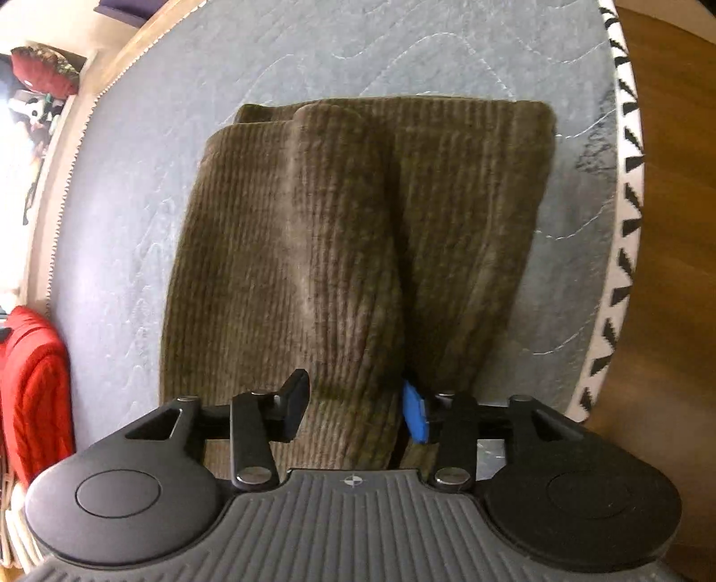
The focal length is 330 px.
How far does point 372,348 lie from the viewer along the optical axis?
0.392 ft

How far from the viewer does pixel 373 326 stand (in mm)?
119

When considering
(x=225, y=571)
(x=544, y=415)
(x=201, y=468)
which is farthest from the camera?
(x=544, y=415)

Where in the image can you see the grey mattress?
(134, 188)

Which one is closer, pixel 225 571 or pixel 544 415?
pixel 225 571

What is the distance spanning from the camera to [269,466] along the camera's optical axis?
0.061m

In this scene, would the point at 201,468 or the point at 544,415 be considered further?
the point at 544,415

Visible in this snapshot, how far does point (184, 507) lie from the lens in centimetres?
4.5

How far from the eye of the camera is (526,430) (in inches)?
2.81

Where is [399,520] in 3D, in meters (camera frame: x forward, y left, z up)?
(0.047, -0.006, -0.036)

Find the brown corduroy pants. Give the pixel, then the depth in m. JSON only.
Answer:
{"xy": [340, 251], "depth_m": 0.125}

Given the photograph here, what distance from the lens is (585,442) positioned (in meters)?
0.060

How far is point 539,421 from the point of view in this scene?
0.258ft

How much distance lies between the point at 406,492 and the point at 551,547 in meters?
0.029

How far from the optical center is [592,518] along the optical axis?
39mm

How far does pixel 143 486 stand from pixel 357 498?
0.042m

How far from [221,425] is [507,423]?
8.0 cm

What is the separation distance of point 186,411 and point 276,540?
52 mm

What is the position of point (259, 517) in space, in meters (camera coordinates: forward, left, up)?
(0.046, 0.018, -0.036)

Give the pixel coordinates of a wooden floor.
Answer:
(676,224)
